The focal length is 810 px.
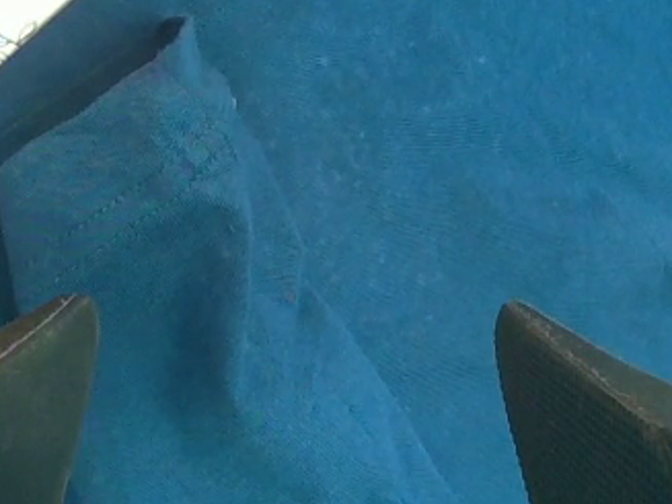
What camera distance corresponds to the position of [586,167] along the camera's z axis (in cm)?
28.4

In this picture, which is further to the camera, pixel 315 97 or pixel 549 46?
pixel 549 46

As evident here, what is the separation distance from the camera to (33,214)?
16.3 cm

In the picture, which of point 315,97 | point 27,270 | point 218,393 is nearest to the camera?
point 27,270

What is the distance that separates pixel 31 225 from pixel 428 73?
5.13 inches

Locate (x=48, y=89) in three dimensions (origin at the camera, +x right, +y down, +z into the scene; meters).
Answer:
(-0.067, -0.038, 0.183)

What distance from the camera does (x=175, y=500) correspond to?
19.6cm

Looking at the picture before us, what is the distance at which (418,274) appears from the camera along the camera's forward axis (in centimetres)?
24.9

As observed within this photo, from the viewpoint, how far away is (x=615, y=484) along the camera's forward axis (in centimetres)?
9.6

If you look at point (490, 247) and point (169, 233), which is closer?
point (169, 233)

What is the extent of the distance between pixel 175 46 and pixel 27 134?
0.136 ft

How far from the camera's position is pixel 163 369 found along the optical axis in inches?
7.32

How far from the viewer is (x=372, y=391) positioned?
0.24 metres

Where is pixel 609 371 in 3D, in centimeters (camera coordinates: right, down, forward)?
(3.6, 1.6, 10.9)

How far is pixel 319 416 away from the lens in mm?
210

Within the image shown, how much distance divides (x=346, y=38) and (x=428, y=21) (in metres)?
0.03

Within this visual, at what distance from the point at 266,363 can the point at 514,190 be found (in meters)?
0.11

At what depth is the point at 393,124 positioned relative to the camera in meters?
0.24

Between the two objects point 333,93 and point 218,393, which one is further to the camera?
point 333,93

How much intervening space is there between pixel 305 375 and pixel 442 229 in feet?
0.23

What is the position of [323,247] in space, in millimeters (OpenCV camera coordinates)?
(-4, -1, 230)

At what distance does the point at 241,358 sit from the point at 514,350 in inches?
2.89

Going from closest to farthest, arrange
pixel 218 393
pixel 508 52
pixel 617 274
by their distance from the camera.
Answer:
pixel 218 393, pixel 508 52, pixel 617 274
